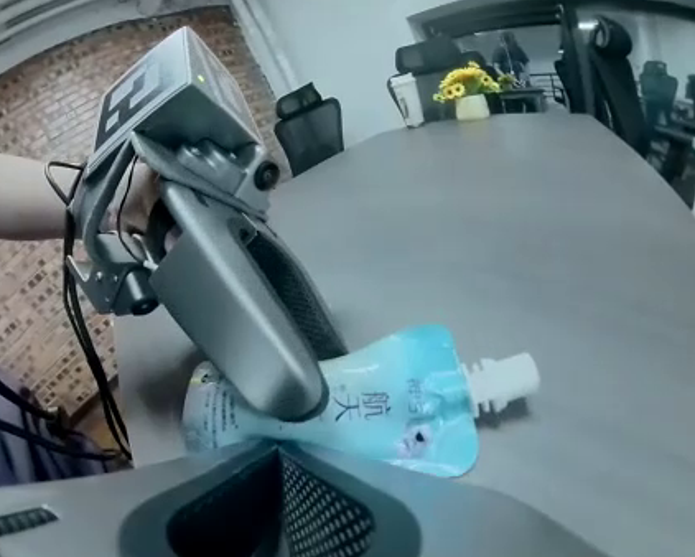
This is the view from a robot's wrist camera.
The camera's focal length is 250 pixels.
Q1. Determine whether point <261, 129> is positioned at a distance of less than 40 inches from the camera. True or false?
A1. False.

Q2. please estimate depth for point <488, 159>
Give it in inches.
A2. 14.4 inches.

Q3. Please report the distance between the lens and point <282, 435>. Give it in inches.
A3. 3.7 inches.

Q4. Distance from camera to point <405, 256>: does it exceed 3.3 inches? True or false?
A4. True.

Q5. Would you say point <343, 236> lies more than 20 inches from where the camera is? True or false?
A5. False.

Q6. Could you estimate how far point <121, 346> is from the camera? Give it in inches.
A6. 8.5 inches.

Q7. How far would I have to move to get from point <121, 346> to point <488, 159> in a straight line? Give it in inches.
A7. 22.9 inches.

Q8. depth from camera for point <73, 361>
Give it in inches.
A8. 36.4 inches.

